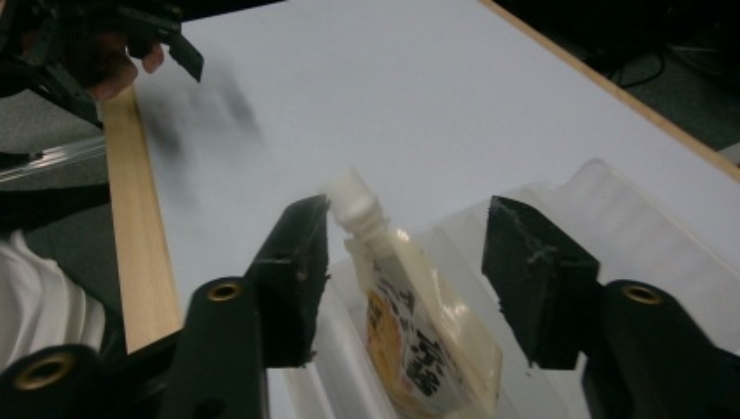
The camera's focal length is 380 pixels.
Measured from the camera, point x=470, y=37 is 20.0 inches away.
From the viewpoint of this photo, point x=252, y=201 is 13.7 inches away.
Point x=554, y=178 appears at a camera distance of 14.1 inches.
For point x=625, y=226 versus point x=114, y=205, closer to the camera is point x=625, y=226.
